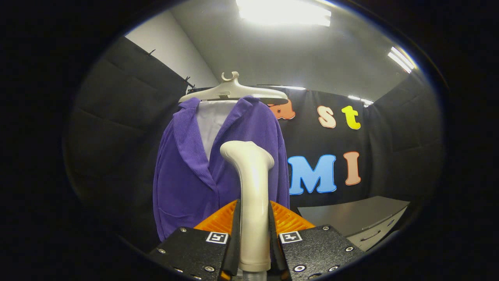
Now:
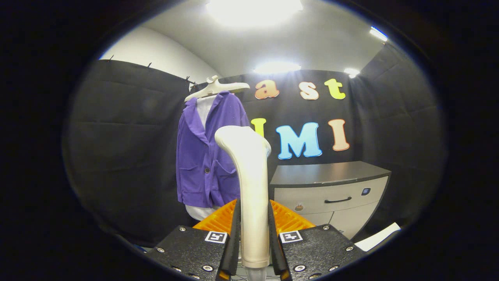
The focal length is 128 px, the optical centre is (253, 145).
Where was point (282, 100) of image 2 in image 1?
[298, 124]
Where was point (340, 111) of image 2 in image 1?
[355, 142]
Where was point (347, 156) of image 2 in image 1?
[358, 192]
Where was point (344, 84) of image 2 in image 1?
[359, 113]
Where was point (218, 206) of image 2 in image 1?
hidden
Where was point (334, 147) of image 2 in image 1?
[347, 182]
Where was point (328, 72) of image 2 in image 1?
[345, 98]
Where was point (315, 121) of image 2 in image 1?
[333, 154]
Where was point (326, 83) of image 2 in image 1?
[343, 110]
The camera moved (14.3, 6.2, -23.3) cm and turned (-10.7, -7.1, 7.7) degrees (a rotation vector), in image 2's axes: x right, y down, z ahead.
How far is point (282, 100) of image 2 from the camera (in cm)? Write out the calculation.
Match in image 1: (298, 124)
Lens distortion: too large to triangulate
Estimated depth ≈ 103.4 cm
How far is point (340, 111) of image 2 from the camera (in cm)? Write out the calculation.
Match in image 1: (355, 142)
Lens distortion: too large to triangulate
Estimated depth ≈ 89.1 cm
